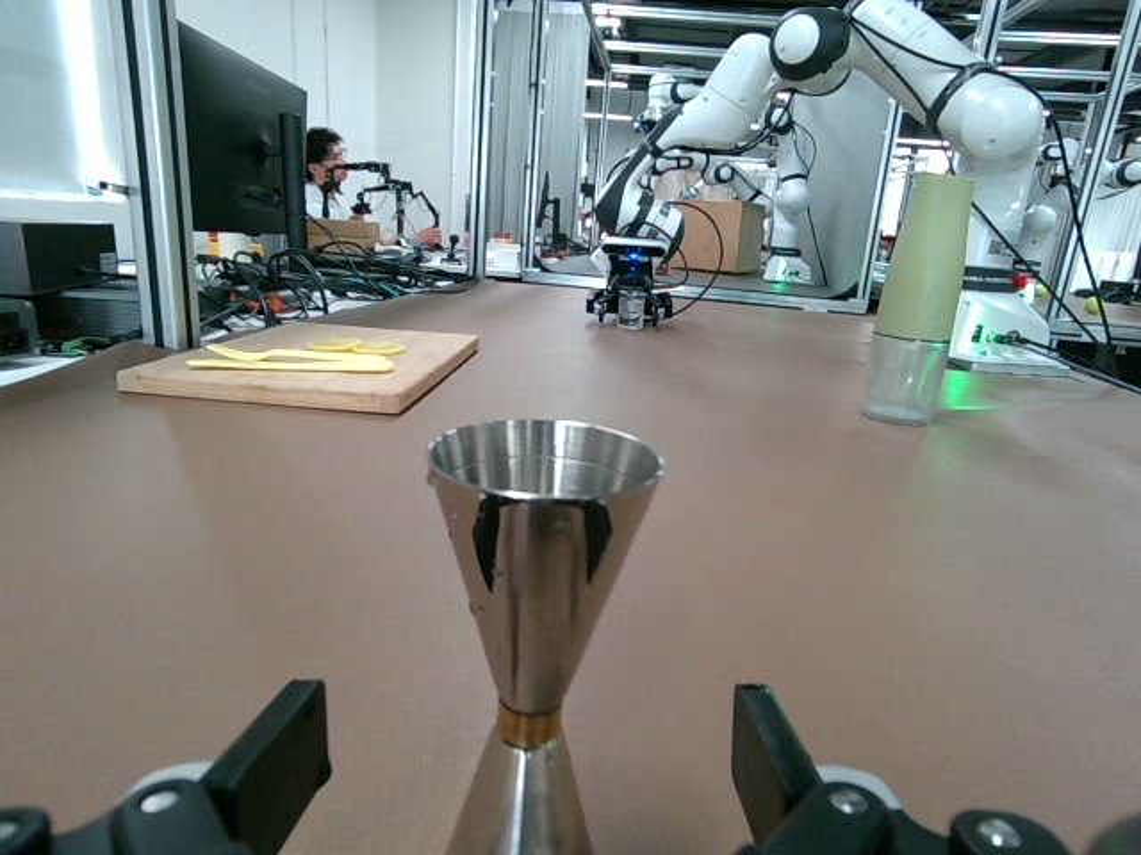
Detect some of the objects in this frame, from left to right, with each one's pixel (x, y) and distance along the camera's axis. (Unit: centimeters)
black computer monitor: [245, 123]; 127.7 cm
yellow plastic utensil: [371, 364]; 63.2 cm
wooden cutting board: [430, 357]; 71.4 cm
silver metal jigger: [542, 517]; 12.9 cm
small clear glass: [632, 303]; 118.3 cm
small clear glass: [904, 378]; 66.3 cm

